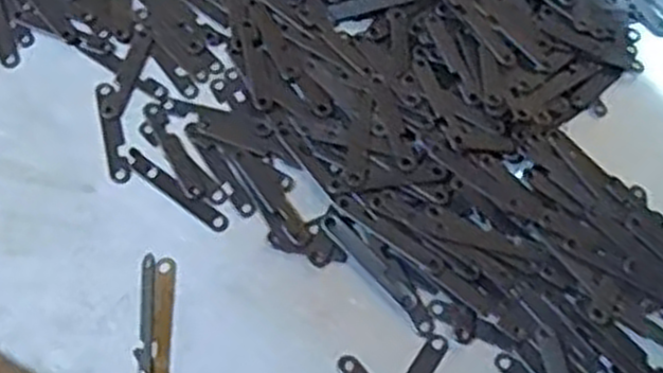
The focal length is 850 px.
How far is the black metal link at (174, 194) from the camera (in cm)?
36.3
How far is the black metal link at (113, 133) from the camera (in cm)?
37.5
